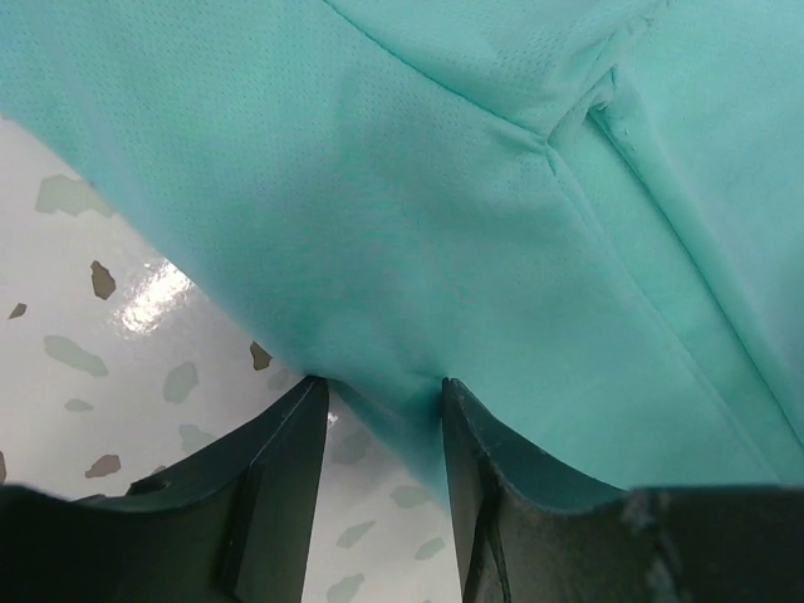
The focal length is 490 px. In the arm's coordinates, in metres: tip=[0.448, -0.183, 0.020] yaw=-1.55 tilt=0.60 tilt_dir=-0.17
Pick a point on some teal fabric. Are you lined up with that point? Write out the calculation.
Teal fabric: pixel (529, 200)
Spot straight below the gripper: (382, 382)
Offset right in the picture ≈ 0.042 m
Offset up in the picture ≈ 0.055 m
Picture right, in the arm's axes = (cos(yaw), sin(yaw)) = (cos(-1.55), sin(-1.55)) = (0.021, -1.000)
Picture up, in the arm's axes = (-sin(yaw), cos(yaw)) = (1.000, 0.021)
Move = offset right × picture right + offset up × picture up = 0.042 × (0.021, -1.000) + 0.055 × (1.000, 0.021) = (0.056, -0.041) m
Goal = tip + move = (0.448, -0.183) + (0.056, -0.041) = (0.504, -0.224) m
Length of the move = √(0.056² + (-0.041)²) = 0.069 m
Lined up (within 0.02 m)? 0.069 ≥ 0.02, so no
